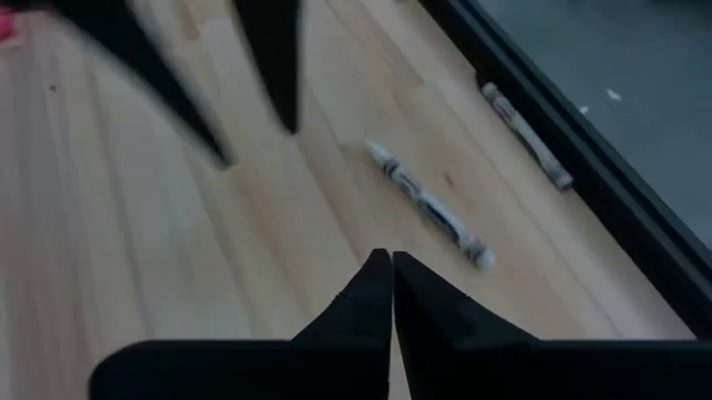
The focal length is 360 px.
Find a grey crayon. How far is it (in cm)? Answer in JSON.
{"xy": [478, 253], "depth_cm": 17.7}
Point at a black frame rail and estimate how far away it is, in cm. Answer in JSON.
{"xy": [671, 256], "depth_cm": 17.0}
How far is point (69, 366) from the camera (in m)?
0.145
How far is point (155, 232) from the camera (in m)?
0.173
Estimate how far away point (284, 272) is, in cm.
16.9
